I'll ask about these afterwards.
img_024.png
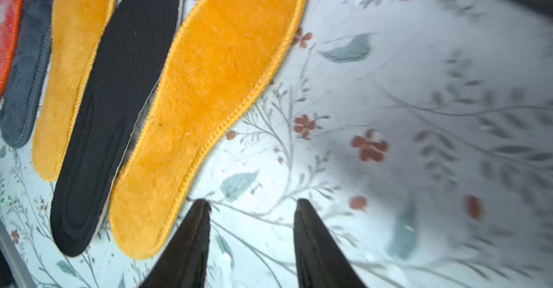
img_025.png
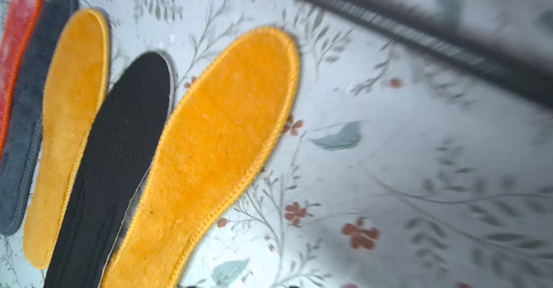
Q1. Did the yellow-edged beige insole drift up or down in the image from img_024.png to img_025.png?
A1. down

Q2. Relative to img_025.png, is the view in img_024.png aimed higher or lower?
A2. lower

